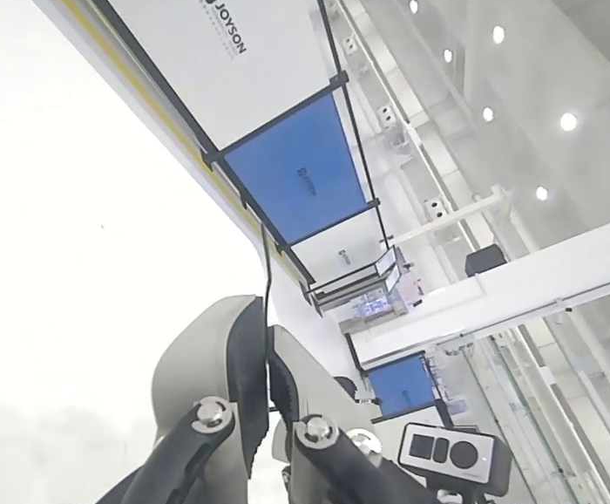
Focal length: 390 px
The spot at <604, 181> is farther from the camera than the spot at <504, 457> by 10.7 ft.
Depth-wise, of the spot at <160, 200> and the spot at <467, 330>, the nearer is the spot at <160, 200>.
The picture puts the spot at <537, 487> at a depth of 13.5 ft.
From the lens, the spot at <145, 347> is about 1.0 ft away.
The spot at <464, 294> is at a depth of 9.9 ft.
